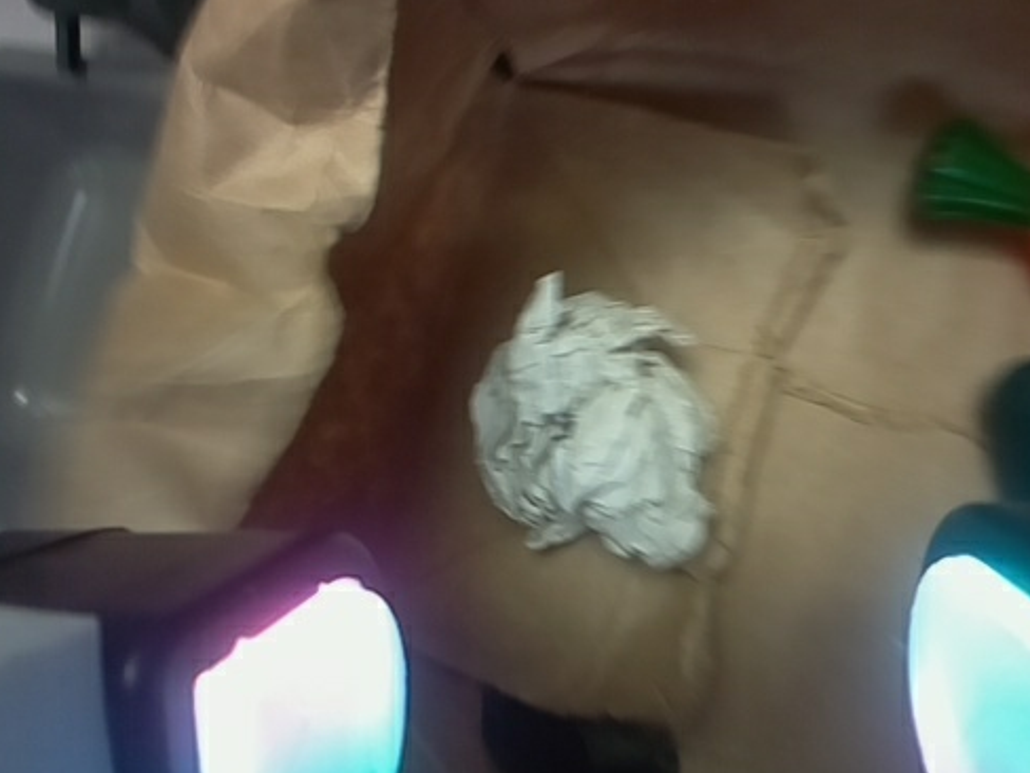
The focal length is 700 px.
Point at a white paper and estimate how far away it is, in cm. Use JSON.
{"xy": [592, 429], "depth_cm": 14.0}
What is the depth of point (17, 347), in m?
0.294
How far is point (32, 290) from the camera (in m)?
0.296
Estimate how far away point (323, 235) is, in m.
0.078
